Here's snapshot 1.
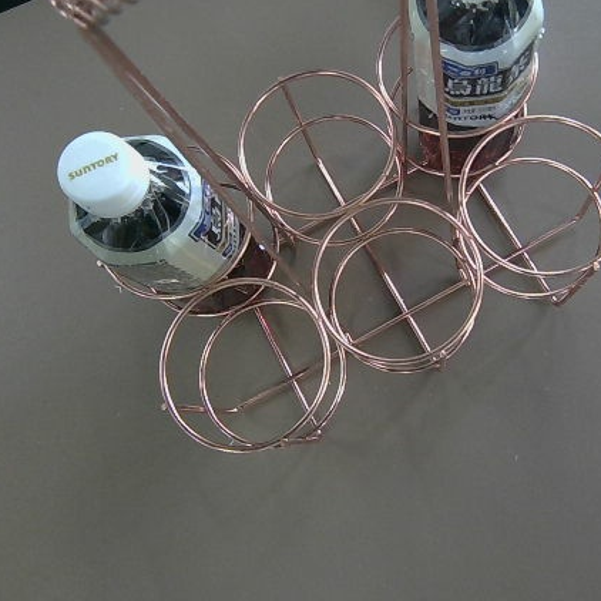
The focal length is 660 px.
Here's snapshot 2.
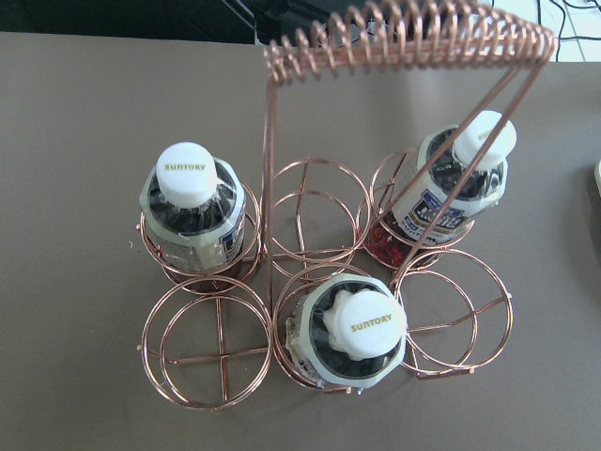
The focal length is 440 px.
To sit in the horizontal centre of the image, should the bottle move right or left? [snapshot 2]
Right
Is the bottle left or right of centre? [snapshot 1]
Left
